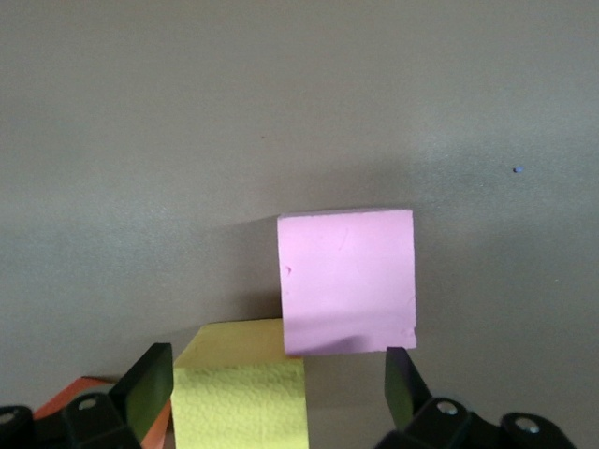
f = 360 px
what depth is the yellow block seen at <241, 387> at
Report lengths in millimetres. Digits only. 160
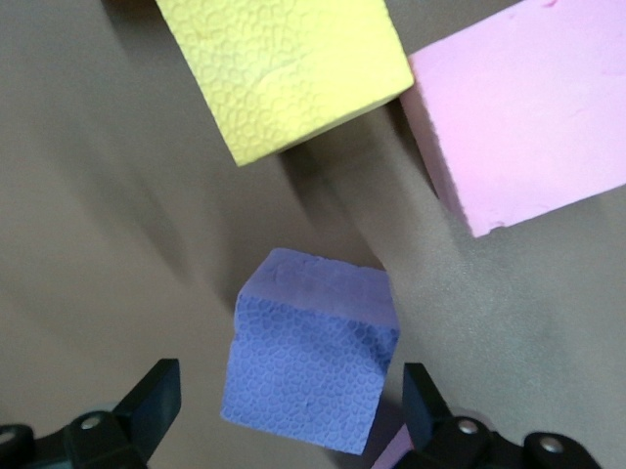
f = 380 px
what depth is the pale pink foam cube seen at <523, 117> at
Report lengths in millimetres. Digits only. 110
